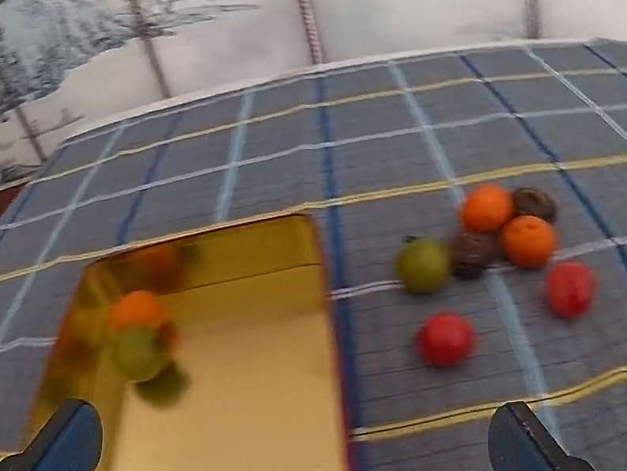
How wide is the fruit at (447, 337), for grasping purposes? 3.3 centimeters
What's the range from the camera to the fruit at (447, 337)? 25.3 centimeters
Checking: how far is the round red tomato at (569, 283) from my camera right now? 25.5 centimeters
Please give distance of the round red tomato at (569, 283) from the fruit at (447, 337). 8.5 centimeters
